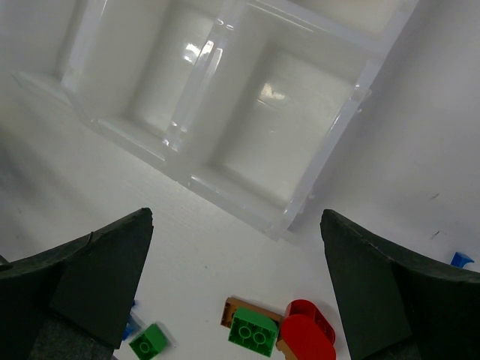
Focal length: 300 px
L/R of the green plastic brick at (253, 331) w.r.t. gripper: right
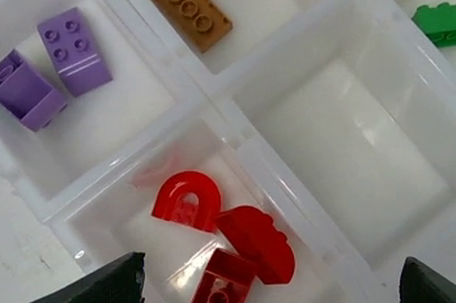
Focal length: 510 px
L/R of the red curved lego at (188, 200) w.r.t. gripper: left
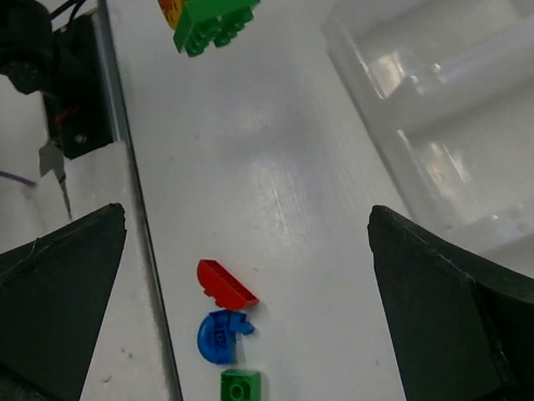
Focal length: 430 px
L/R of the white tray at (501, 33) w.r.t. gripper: right
